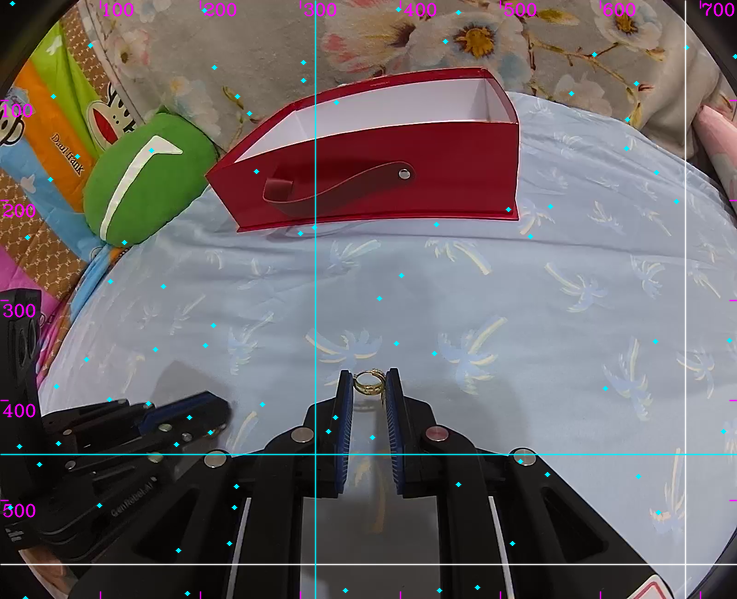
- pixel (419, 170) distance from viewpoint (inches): 8.4
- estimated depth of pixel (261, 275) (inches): 9.8
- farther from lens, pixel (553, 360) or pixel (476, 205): pixel (476, 205)
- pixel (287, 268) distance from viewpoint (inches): 9.7
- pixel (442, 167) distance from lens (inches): 8.1
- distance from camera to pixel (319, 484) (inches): 2.6
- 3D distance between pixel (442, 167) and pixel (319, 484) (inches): 8.9
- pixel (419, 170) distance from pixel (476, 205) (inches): 2.3
